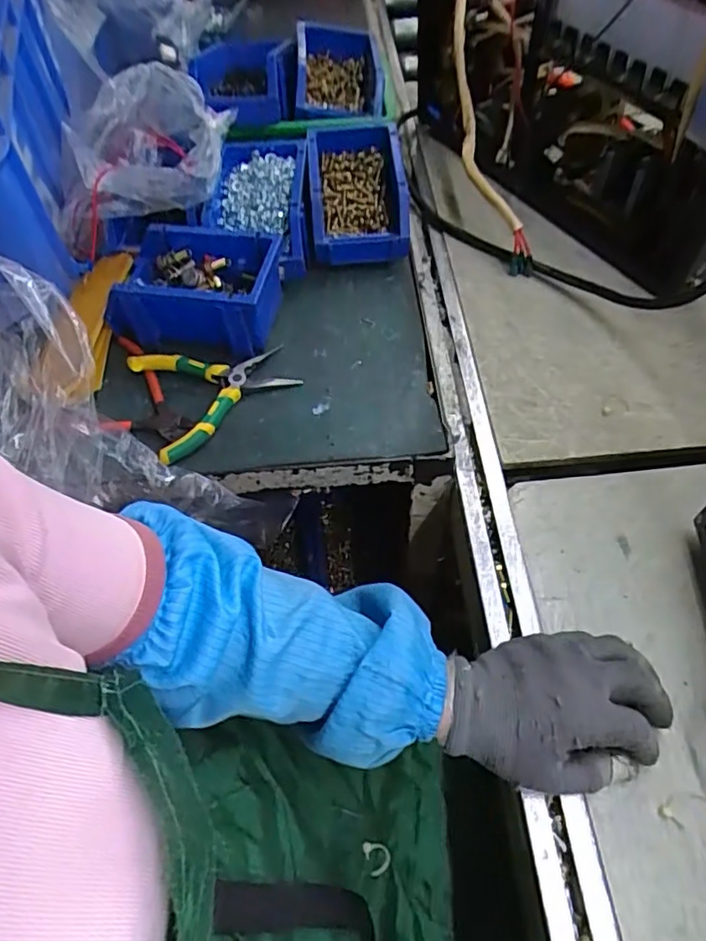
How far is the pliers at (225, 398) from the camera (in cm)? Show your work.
Edge pixels: (127, 358), (302, 384)
Real size across the view ≈ 16.5 cm
Apparent size = √((302 - 127)² + (384 - 358)²) = 177 px
Focal length ≈ 580 px
Depth = focal length × real size / apparent size = 580 × 16.5 / 177 = 54.1 cm
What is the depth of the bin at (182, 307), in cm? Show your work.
Edge pixels: (109, 295), (281, 295)
Real size across the view ≈ 17.0 cm
Apparent size = 281 - 109 = 172 px
Depth = focal length × real size / apparent size = 580 × 17.0 / 172 = 57.3 cm
